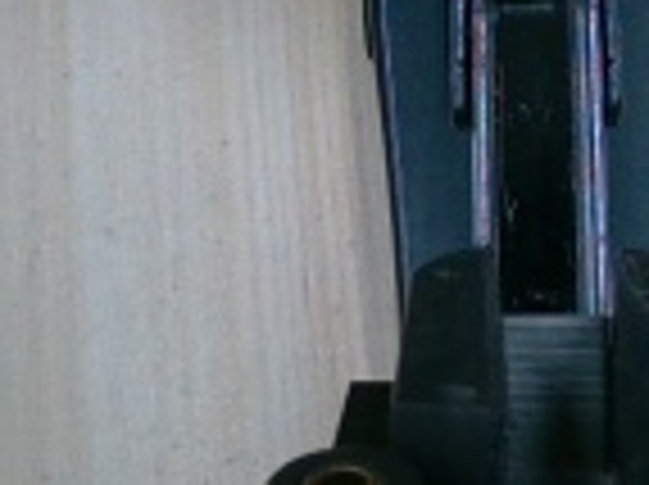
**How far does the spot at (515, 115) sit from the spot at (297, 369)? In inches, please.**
That's roughly 2.5in.

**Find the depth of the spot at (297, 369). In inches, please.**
Somewhere near 6.4in.

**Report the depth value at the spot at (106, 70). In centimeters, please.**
The depth is 18.1cm.

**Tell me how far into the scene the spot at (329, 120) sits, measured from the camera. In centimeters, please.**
Somewhere near 17.1cm.

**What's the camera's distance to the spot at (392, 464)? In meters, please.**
Approximately 0.075m.

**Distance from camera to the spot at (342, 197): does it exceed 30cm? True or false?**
false

